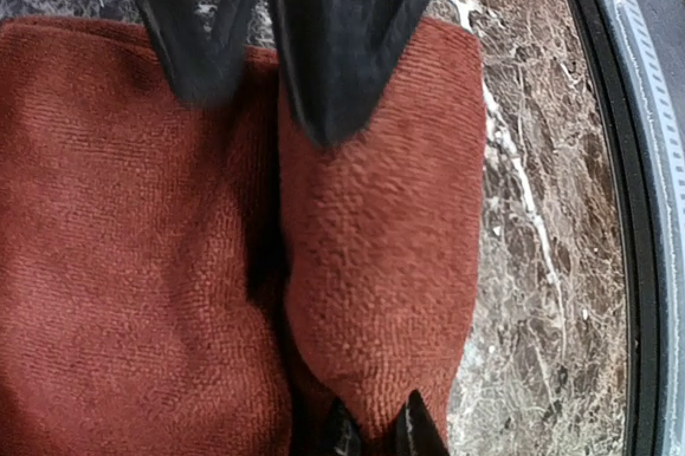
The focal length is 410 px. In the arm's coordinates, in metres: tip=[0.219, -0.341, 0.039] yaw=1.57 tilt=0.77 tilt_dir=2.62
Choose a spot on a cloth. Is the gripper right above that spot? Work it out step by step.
Cloth: pixel (214, 275)
Spot straight below the gripper: (336, 382)
Offset right in the picture: about -0.039 m
Offset up in the picture: about 0.034 m
Picture right, in the arm's axes = (cos(yaw), sin(yaw)) = (cos(1.57), sin(1.57)) = (0.001, 1.000)
Picture up, in the arm's axes = (-sin(yaw), cos(yaw)) = (-1.000, 0.001)
Move = offset right * picture right + offset up * picture up = -0.039 * (0.001, 1.000) + 0.034 * (-1.000, 0.001) = (-0.034, -0.039) m
Target = tip + move = (0.219, -0.341) + (-0.034, -0.039) = (0.185, -0.380) m
Distance to move = sqrt((-0.034)^2 + (-0.039)^2) = 0.052 m
Lined up (within 0.02 m)? 0.052 >= 0.02, so no
